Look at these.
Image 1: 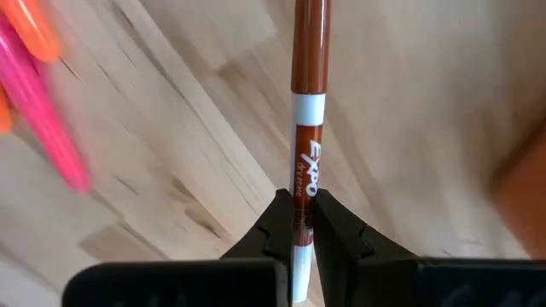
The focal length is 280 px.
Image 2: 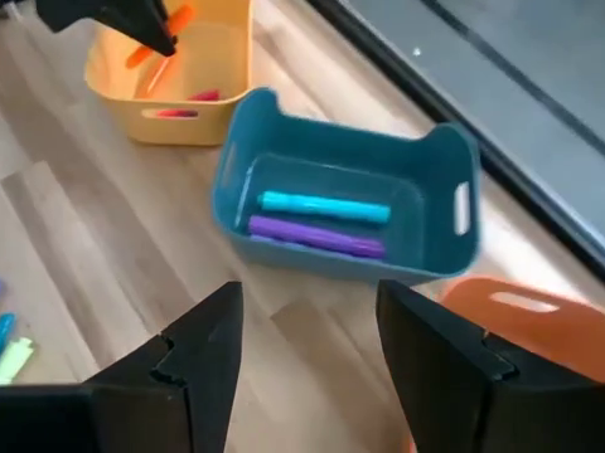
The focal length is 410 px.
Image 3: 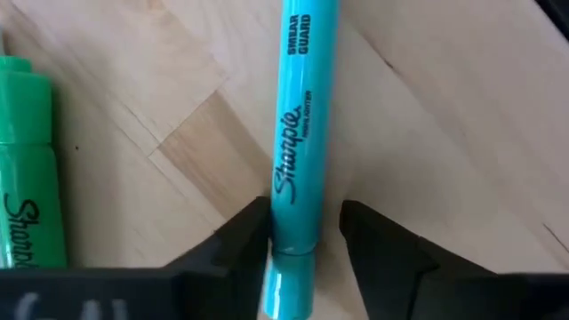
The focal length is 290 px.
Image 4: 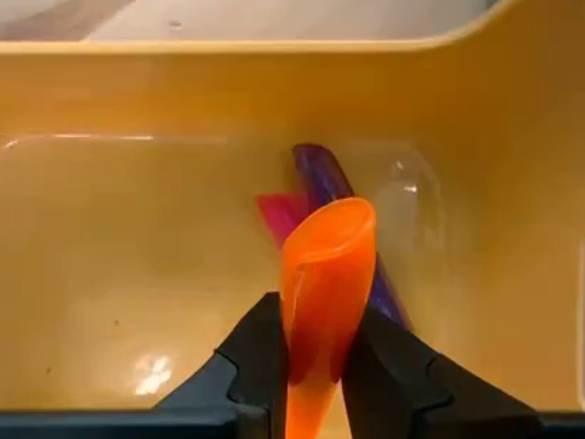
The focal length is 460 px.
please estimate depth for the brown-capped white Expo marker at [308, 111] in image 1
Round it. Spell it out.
Eight centimetres.
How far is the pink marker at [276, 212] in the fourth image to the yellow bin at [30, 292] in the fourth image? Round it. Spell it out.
Nine centimetres.
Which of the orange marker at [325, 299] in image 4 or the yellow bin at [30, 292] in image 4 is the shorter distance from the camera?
The orange marker.
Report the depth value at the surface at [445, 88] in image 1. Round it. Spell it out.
Fourteen centimetres.
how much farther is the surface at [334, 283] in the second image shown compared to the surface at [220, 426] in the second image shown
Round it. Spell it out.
Twenty-eight centimetres.
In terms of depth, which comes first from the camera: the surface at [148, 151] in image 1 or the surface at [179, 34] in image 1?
The surface at [179, 34] in image 1.
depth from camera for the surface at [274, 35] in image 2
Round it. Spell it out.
Forty-nine centimetres.
